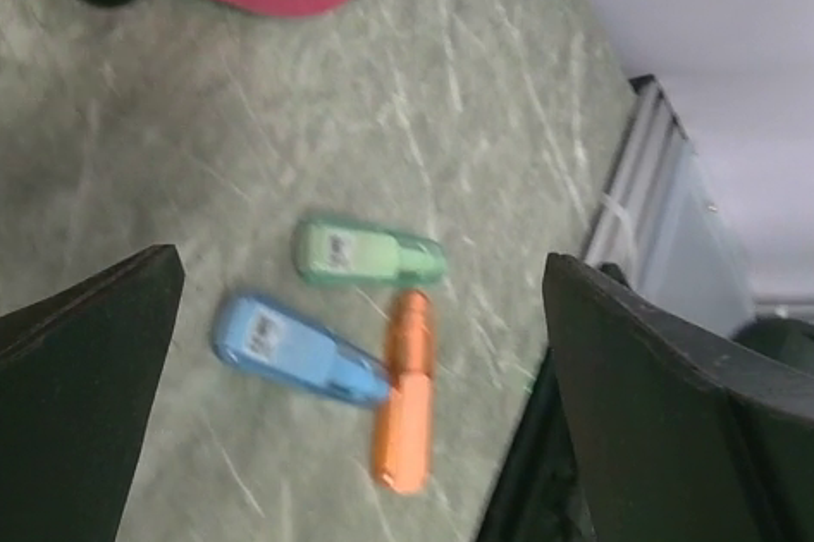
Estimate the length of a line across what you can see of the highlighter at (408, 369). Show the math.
Real size ~ 8.5 cm
Endpoints: (398, 492), (415, 292)
Apparent size = sqrt((415 - 398)**2 + (492 - 292)**2) = 201 px
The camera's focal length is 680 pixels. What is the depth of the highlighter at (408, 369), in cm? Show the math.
Depth = focal length * real size / apparent size = 680 * 8.5 / 201 = 28.8 cm
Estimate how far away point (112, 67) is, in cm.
23.1
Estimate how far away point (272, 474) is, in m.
0.253
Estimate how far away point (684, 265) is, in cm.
54.4
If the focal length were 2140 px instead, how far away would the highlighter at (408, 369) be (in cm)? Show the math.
Depth = focal length * real size / apparent size = 2140 * 8.5 / 201 = 90.5 cm
